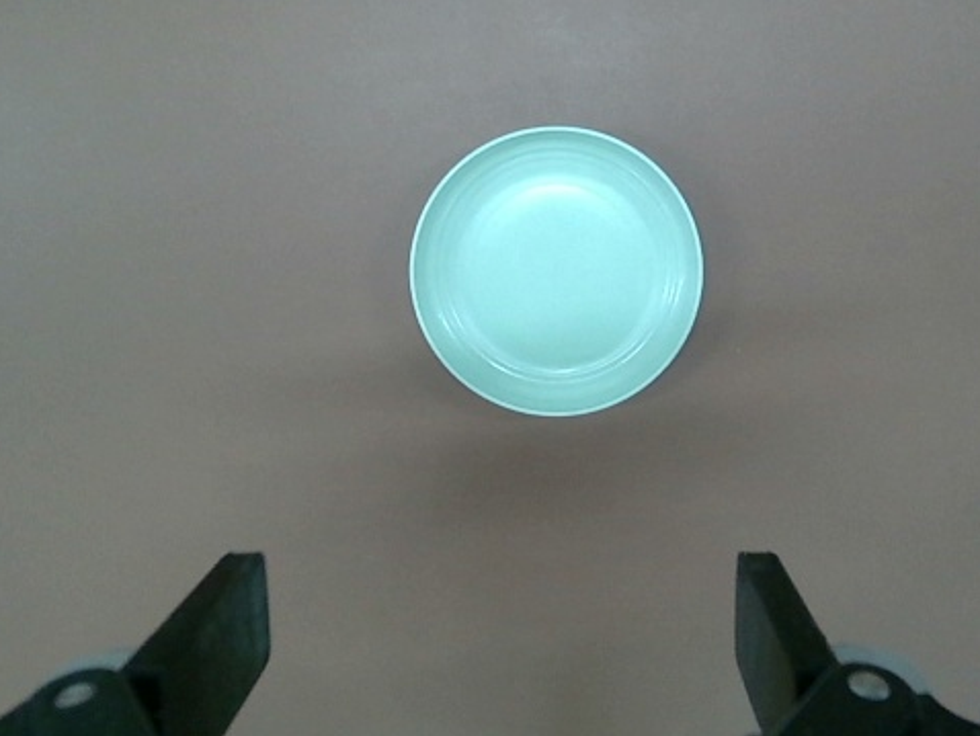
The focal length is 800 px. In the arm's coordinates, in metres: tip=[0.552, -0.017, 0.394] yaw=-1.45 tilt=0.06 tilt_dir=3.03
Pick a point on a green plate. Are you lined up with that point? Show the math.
Green plate: pixel (554, 249)
Going straight down, the gripper lands at: (547, 274)
Error right in the image ≈ 0.005 m
Error up in the image ≈ 0.018 m
Image right, in the arm's axes = (cos(yaw), sin(yaw)) = (cos(-1.45), sin(-1.45)) = (0.121, -0.993)
Image up, in the arm's axes = (-sin(yaw), cos(yaw)) = (0.993, 0.121)
Move = error right · image right + error up · image up = 0.005 · (0.121, -0.993) + 0.018 · (0.993, 0.121) = (0.018, -0.003) m
Target = tip + move = (0.552, -0.017) + (0.018, -0.003) = (0.570, -0.020) m
Distance to move = √(0.018² + (-0.003)²) = 0.018 m
Lined up (within 0.02 m)? 0.018 < 0.02, so yes
